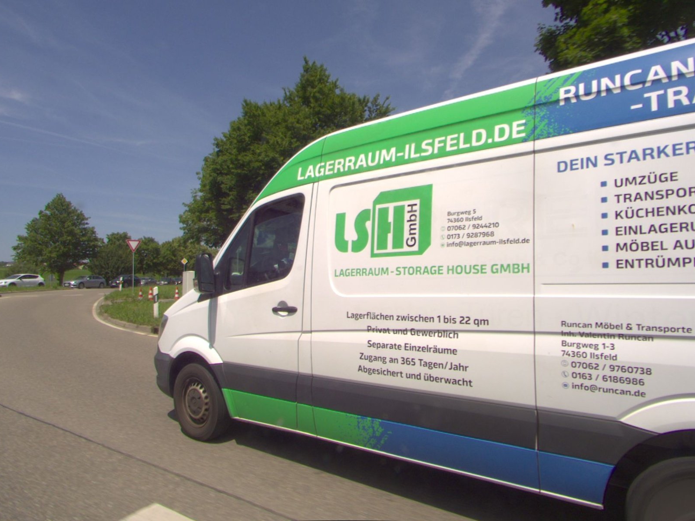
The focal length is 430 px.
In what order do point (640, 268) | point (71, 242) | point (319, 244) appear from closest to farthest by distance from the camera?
point (640, 268)
point (319, 244)
point (71, 242)

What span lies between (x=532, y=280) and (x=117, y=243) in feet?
247

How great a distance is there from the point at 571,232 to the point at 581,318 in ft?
1.43

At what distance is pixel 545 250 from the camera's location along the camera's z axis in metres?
2.30

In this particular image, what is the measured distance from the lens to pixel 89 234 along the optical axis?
168 feet

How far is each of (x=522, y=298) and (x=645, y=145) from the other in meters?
0.93

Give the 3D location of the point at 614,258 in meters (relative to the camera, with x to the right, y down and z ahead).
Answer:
(1.30, -0.01, 2.09)

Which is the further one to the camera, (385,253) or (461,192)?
(385,253)

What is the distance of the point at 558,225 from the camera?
2.27 metres

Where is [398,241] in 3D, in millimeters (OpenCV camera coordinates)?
(335, -119, 2788)

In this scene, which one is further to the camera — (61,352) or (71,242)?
(71,242)

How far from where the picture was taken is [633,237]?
207 centimetres

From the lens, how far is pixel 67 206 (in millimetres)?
51516

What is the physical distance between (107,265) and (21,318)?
191 ft

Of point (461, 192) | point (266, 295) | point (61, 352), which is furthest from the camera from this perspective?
point (61, 352)

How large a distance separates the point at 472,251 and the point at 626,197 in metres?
0.79

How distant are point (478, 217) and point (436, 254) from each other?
33cm

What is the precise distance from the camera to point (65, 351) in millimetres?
8242

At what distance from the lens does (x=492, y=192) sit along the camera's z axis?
2512mm

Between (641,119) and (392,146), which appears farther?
(392,146)

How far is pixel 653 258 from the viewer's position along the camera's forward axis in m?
2.02

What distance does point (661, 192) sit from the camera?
2055 millimetres

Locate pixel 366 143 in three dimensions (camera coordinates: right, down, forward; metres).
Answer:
(0.14, -0.80, 3.05)
